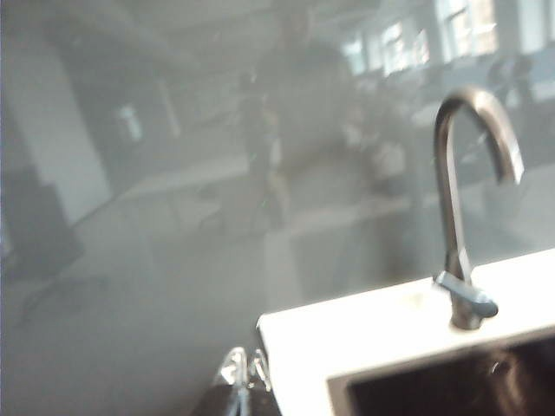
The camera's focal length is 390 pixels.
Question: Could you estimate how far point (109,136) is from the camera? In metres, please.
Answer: From the lens, point (109,136) is about 0.602 metres away.

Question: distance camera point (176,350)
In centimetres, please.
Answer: The estimated depth of point (176,350) from the camera is 70.2 centimetres.

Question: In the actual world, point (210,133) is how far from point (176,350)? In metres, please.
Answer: A straight line from point (210,133) to point (176,350) would be 0.387 metres long.

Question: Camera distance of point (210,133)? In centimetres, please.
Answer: From the viewpoint of this photo, point (210,133) is 61.3 centimetres away.

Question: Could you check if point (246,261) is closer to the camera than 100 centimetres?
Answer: Yes

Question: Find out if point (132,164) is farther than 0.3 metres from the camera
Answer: Yes

